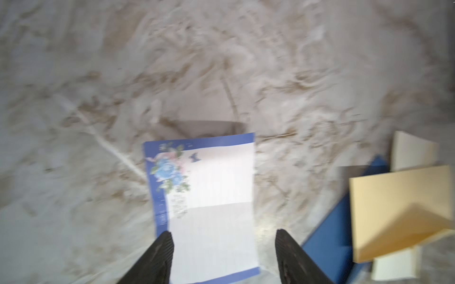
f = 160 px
The fingertips would draw level with the envelope at <402, 207> after a forward move of 11.6 cm.
To line up with the envelope at <402, 207>, the gripper must shift right.
